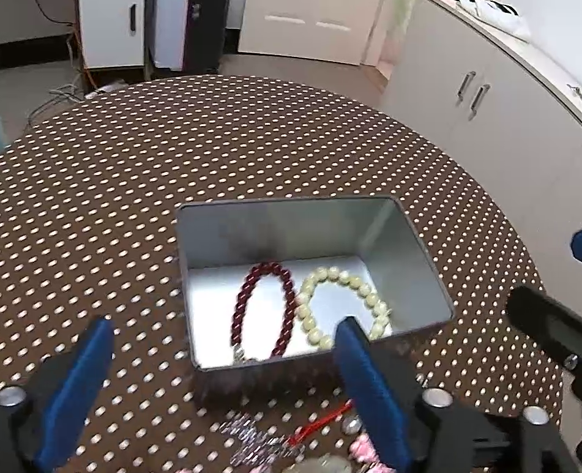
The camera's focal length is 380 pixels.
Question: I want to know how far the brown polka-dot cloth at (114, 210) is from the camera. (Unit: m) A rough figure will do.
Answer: about 0.26 metres

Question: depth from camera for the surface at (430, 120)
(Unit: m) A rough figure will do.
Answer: about 1.18 metres

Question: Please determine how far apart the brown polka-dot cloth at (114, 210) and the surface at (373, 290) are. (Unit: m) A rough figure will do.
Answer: about 0.20 metres

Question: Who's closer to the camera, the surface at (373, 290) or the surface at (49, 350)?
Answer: the surface at (49, 350)

